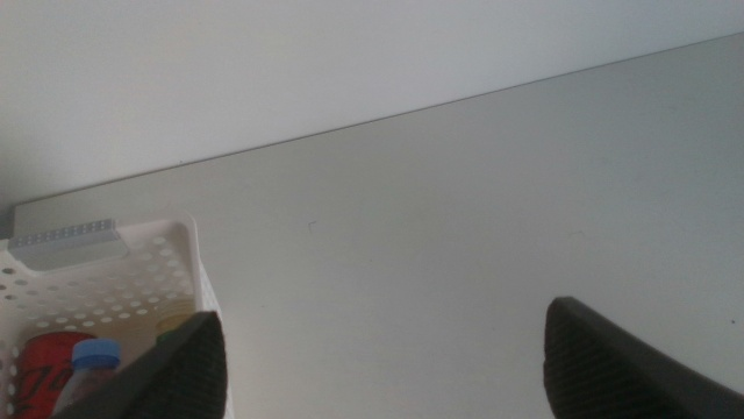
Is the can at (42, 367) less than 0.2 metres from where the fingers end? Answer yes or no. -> No.
